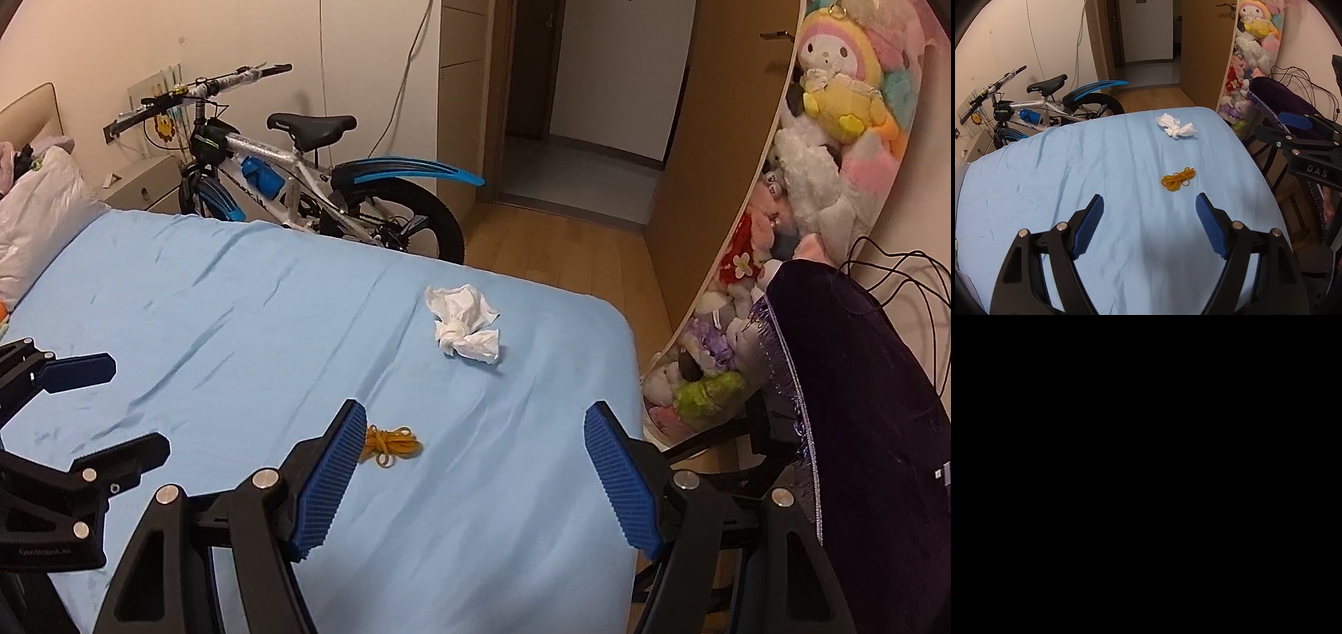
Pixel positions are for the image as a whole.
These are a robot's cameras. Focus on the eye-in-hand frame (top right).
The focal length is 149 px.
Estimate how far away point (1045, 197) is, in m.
0.290
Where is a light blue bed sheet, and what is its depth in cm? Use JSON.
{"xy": [1076, 175], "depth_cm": 33.0}
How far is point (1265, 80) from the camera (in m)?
0.430
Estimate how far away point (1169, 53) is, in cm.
224.4
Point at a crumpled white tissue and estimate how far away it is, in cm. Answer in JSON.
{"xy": [1176, 127], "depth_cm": 36.9}
